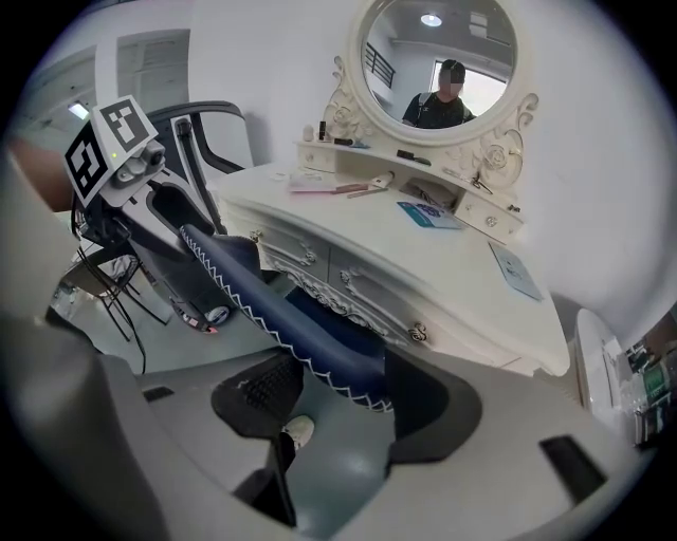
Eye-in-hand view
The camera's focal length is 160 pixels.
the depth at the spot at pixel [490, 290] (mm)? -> Approx. 195 mm.
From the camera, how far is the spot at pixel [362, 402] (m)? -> Approx. 0.069 m.
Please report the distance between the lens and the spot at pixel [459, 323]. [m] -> Approx. 0.184 m.
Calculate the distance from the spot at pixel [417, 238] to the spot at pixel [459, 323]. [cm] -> Approx. 15.2 cm.
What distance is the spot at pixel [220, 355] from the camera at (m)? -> Approx. 0.705 m.
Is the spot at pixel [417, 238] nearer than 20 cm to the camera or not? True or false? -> False.
